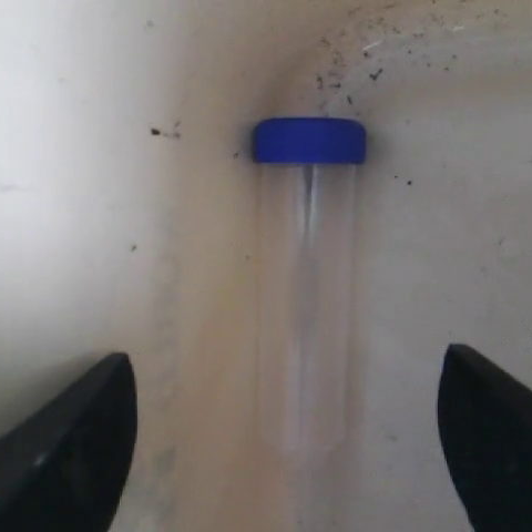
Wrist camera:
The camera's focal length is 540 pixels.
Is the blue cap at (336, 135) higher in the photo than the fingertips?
yes
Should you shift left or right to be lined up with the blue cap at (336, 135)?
right
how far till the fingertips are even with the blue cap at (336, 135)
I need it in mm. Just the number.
49
